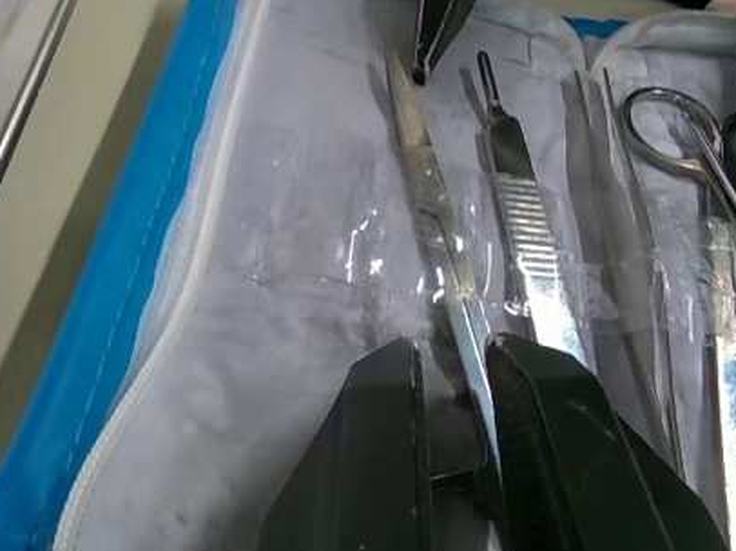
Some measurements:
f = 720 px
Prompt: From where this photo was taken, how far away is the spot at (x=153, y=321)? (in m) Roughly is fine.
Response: 0.10 m

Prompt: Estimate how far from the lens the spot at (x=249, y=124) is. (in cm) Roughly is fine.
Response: 13 cm

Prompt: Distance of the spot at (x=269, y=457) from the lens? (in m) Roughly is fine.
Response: 0.09 m

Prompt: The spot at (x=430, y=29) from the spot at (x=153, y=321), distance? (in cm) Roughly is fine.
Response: 9 cm

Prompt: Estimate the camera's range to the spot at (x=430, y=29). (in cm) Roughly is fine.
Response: 16 cm

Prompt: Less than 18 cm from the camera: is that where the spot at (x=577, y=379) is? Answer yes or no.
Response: yes

